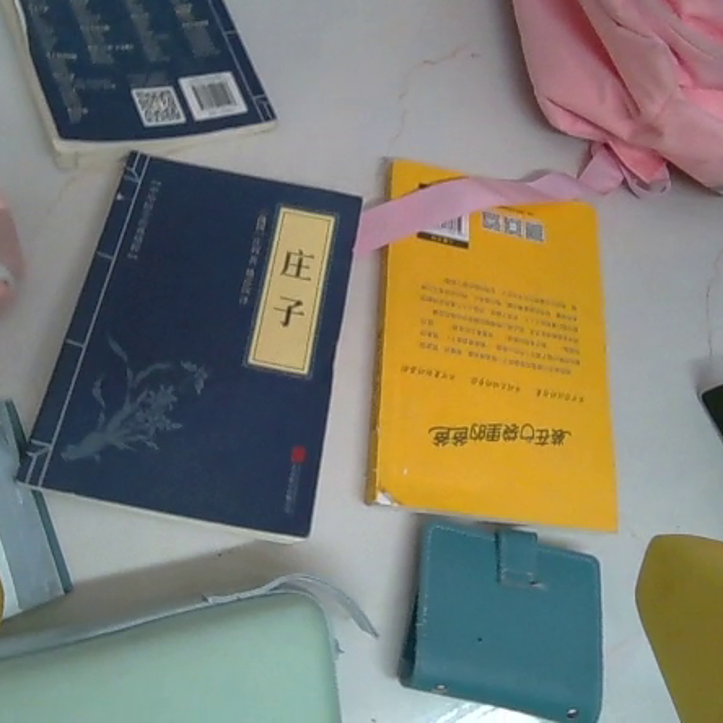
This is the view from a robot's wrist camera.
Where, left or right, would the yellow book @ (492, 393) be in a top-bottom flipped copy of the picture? Right.
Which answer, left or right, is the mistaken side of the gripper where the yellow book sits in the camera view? Left.
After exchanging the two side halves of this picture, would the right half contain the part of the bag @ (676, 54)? No.
